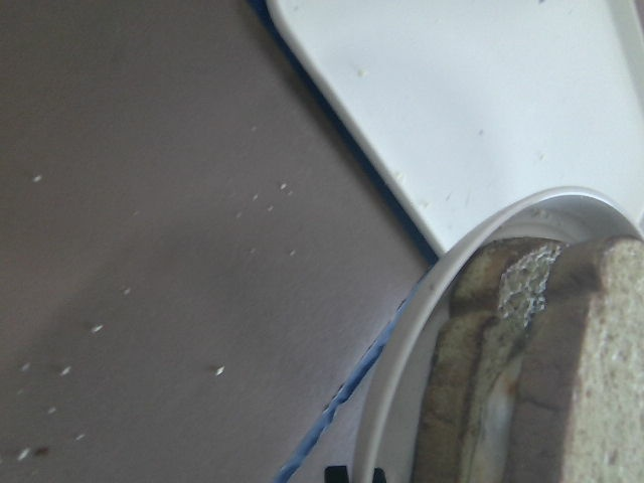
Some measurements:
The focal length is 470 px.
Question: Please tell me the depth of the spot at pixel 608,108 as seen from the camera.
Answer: 40.3 cm.

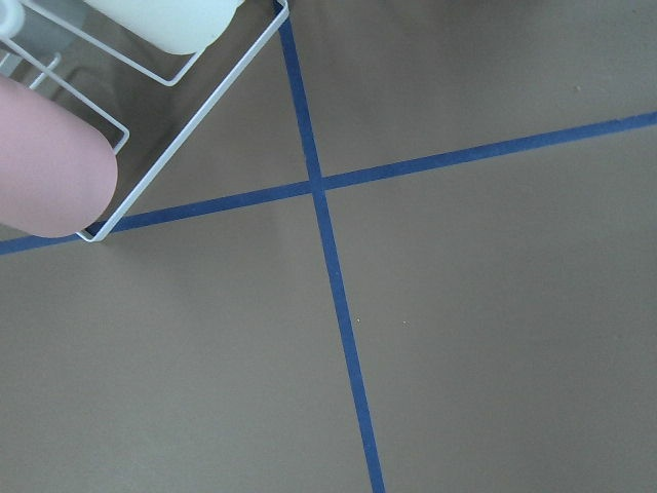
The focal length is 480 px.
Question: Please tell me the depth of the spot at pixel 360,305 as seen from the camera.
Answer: 38.1 cm.

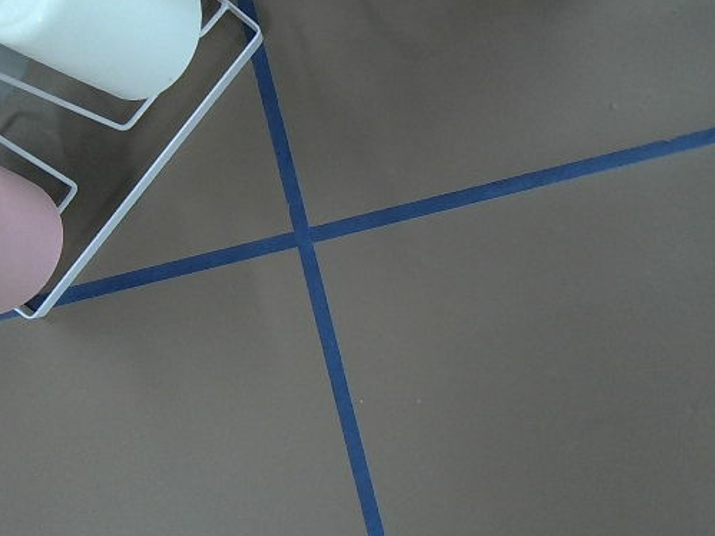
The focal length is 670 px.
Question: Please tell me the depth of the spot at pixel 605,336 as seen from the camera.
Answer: 41.6 cm.

